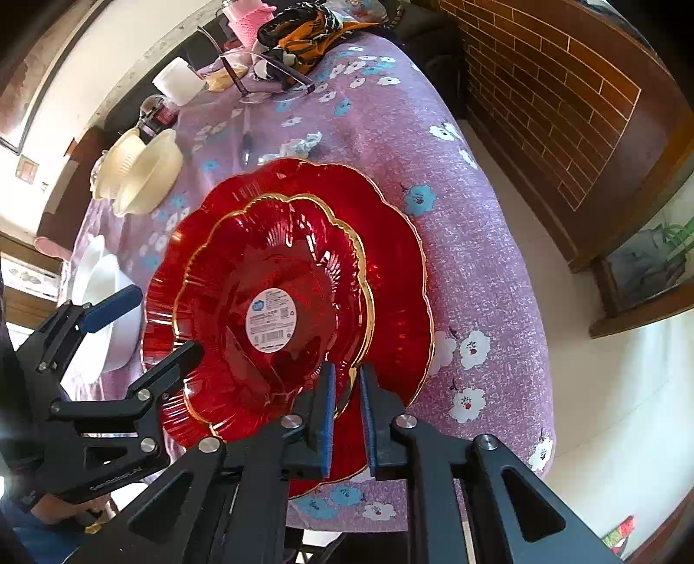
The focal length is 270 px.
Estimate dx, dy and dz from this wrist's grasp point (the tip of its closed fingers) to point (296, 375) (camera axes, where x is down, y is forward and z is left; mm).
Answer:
(11, 32, 30)

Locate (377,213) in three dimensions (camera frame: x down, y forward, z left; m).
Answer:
(-0.044, 0.130, -0.018)

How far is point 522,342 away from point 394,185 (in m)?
0.125

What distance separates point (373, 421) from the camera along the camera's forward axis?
3.09 inches

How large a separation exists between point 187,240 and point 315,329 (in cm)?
12.6

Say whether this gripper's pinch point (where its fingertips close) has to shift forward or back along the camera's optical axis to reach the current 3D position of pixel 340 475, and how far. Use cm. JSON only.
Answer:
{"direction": "back", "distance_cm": 3.0}

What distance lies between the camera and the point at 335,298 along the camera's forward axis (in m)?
0.161

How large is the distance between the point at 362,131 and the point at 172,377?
220 mm

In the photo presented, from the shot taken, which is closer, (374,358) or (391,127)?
(374,358)

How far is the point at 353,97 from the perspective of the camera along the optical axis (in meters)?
0.201

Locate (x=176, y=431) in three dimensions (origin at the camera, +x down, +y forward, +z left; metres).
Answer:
(0.089, 0.138, 0.112)

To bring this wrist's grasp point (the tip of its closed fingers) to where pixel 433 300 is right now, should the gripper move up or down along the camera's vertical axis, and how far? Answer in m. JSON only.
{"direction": "up", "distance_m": 0.036}

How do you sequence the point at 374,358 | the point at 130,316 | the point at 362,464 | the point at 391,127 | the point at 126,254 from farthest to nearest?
the point at 126,254
the point at 130,316
the point at 391,127
the point at 374,358
the point at 362,464

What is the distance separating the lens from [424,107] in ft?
0.573

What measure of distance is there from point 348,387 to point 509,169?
1.127 metres

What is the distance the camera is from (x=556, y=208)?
0.657 metres

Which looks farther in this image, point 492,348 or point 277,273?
point 277,273

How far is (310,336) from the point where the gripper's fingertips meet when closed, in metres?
0.042

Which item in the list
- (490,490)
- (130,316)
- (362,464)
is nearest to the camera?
(490,490)

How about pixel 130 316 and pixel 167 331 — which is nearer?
pixel 167 331

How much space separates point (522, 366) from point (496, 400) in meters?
0.023

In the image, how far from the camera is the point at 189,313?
185mm

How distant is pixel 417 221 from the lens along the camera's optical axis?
0.149 meters

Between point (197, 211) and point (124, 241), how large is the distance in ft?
0.900

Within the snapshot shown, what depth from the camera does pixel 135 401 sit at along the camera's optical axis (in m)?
0.093

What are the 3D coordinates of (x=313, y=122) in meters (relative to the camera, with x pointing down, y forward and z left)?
(-0.174, 0.221, 0.029)

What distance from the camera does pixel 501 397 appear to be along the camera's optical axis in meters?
0.118
